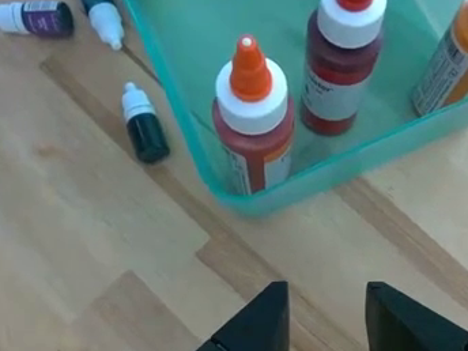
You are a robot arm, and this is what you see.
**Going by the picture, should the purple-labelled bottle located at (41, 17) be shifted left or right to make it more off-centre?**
left

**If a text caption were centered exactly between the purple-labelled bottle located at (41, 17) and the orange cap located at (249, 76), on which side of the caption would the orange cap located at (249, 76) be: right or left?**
right

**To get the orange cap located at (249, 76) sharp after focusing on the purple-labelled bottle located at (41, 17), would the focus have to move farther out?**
no

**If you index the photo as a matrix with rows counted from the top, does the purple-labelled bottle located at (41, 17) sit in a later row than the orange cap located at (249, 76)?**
no

